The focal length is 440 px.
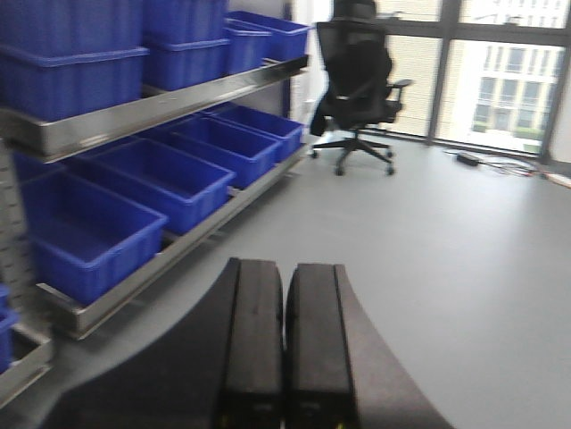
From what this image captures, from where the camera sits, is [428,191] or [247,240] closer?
[247,240]

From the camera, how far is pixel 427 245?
206.9 cm

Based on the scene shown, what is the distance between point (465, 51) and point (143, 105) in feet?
8.926

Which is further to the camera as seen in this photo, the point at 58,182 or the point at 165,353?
the point at 58,182

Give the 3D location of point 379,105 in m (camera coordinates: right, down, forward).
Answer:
(0.618, -0.543, 2.641)

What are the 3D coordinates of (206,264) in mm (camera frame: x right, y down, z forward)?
(-293, 287, 1871)

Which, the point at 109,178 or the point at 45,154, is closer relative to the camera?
the point at 45,154

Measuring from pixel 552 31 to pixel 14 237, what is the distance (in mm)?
3373

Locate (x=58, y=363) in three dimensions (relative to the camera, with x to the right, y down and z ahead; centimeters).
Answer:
(-65.6, 50.4, 134.9)

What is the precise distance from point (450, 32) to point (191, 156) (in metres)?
2.314

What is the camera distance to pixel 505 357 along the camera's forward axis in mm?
1441

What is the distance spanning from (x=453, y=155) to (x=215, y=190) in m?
2.190

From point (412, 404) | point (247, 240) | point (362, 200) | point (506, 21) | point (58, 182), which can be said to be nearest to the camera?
point (412, 404)

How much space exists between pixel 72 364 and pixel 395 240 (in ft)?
4.683

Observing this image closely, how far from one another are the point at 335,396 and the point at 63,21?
1144 mm

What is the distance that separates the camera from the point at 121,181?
5.457 ft

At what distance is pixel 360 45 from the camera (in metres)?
2.554

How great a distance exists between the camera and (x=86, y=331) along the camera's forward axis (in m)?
1.268

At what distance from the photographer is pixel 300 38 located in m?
2.279

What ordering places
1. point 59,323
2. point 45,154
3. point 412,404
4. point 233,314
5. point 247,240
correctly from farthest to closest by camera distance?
1. point 247,240
2. point 59,323
3. point 45,154
4. point 233,314
5. point 412,404

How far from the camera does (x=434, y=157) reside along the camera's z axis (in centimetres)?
318.8

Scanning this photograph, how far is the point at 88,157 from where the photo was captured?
1705 mm

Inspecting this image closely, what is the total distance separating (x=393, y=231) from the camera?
2.181 meters
